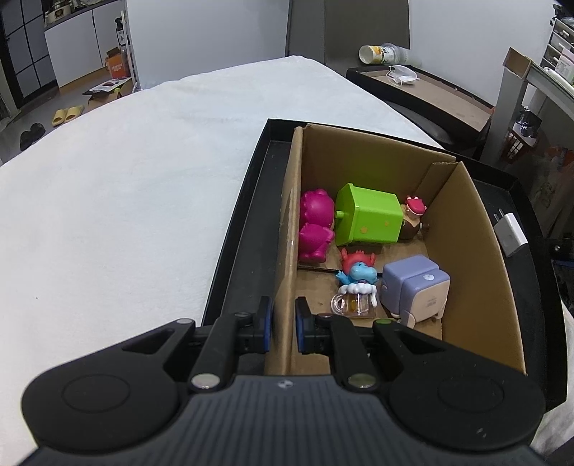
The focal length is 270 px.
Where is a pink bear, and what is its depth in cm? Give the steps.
Pixel: (318, 208)
Endpoints: (316, 261), (317, 189)
Size in pixels = √((317 − 316)² + (261 − 189)²) = 72 px
Real size ≈ 6.4 cm
Depth = focal length × real size ÷ size in pixels = 270 × 6.4 ÷ 72 = 24.0 cm
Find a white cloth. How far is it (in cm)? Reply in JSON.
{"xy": [116, 209], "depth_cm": 27.8}
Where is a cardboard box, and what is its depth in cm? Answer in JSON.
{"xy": [327, 157], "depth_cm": 22.1}
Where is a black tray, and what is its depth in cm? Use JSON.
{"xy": [248, 257], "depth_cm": 24.7}
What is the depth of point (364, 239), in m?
0.225
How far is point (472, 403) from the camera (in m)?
0.043
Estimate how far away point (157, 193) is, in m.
0.295
